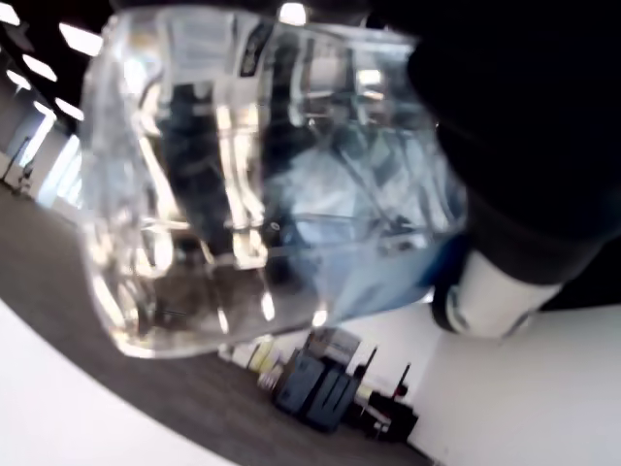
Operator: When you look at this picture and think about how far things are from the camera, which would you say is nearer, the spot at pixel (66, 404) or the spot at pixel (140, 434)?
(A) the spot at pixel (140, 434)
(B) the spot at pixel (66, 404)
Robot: B
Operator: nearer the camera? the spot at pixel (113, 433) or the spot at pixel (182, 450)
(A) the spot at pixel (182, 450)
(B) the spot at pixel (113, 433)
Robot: B
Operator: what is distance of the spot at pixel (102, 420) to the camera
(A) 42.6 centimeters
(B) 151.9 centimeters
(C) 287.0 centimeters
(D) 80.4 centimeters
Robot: A
